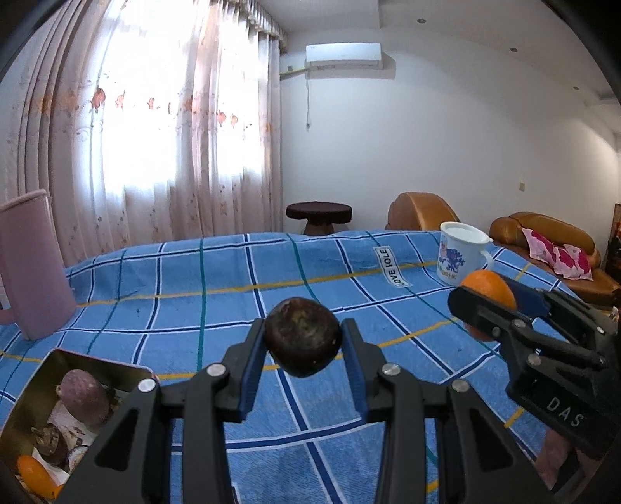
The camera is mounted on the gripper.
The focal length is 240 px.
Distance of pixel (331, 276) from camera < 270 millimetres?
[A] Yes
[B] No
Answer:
[B]
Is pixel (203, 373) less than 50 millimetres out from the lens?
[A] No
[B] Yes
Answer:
[A]
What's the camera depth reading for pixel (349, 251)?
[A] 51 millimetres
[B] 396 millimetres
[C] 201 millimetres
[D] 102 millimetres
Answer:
[B]
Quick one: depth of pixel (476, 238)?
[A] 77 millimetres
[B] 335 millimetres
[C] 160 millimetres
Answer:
[B]
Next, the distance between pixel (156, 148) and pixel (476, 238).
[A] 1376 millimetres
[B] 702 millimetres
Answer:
[A]
